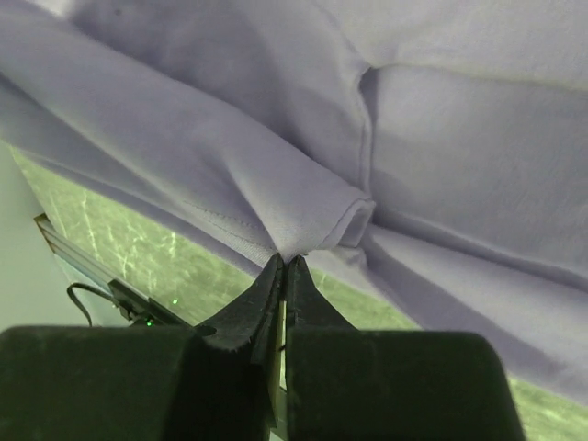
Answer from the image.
[request] The point at (147, 172): less than 110 mm from camera? Write 1 for yes and 0 for no.
[reply] 0
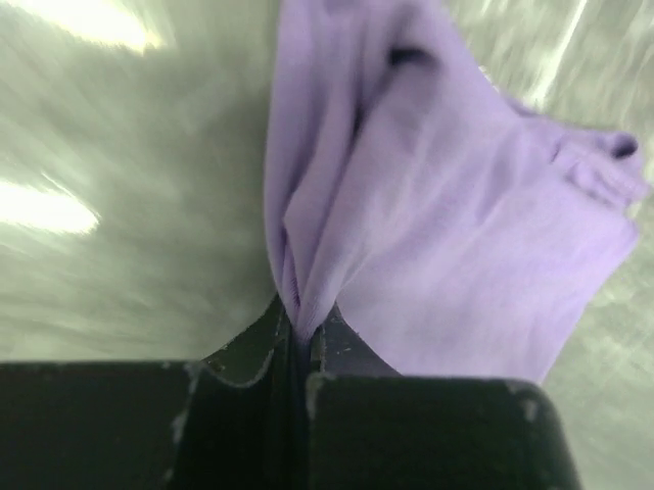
[request] The point at (484, 50): less than 400 mm from camera? Write 1 for yes and 0 for no.
[reply] 1
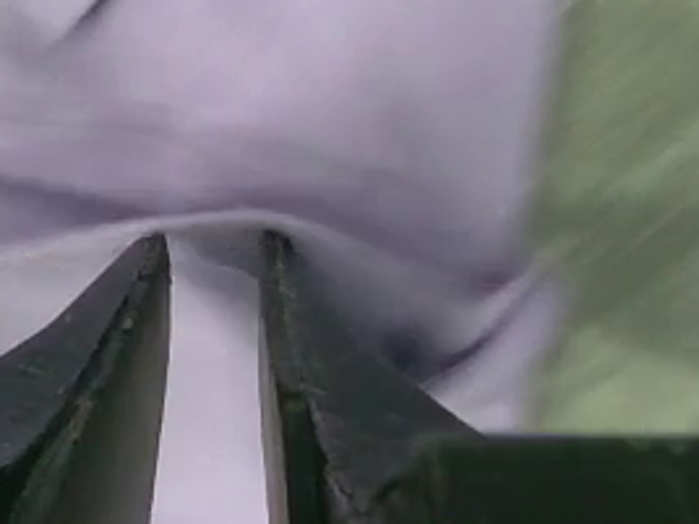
[request] The point at (342, 14): less than 80 mm from camera? Write 1 for yes and 0 for no.
[reply] 0
